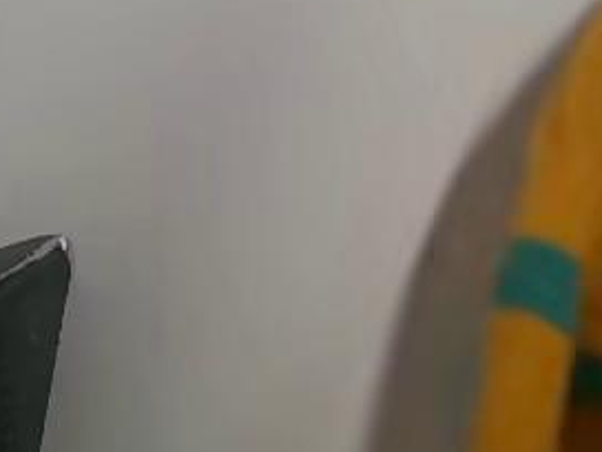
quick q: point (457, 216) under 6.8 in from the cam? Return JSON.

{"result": true}

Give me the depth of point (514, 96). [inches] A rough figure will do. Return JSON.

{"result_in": 5}

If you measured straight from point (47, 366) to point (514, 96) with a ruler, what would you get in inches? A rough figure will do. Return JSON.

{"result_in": 3}

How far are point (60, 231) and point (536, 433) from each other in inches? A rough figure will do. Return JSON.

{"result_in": 2}

